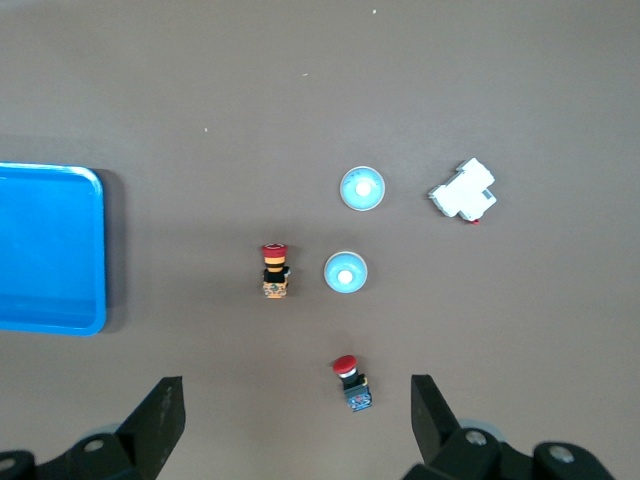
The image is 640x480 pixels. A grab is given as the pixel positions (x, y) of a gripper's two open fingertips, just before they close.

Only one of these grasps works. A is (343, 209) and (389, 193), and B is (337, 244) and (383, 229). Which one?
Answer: A

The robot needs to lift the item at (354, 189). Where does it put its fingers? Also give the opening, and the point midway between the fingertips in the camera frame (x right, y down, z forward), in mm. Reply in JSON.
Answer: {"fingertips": [[360, 160], [364, 215]], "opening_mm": 79, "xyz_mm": [58, -76, 561]}

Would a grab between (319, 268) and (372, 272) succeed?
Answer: Yes

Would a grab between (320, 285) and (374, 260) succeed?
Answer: Yes

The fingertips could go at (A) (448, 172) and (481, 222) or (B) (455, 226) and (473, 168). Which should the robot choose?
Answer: A

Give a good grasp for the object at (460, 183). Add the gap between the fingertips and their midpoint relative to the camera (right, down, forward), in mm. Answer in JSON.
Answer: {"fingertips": [[443, 172], [486, 215]], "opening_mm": 88, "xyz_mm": [204, -68, 552]}

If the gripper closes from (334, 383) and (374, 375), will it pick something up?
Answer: Yes

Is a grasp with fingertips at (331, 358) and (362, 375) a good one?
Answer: No

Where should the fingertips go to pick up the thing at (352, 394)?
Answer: [[337, 385], [371, 373]]

